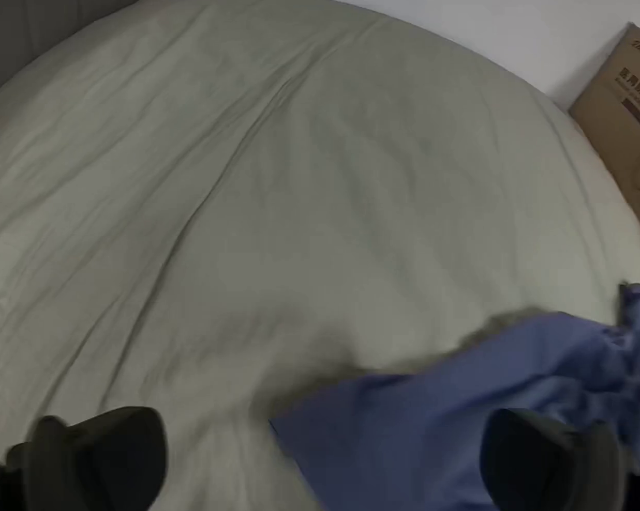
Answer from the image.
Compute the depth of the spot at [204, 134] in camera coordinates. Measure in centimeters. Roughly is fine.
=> 23 cm
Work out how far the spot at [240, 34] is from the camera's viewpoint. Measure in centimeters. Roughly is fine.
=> 36 cm
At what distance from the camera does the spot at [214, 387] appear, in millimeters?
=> 134 mm
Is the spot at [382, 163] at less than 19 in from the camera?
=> Yes
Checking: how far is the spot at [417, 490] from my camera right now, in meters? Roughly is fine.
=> 0.12 m
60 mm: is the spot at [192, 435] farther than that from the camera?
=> Yes
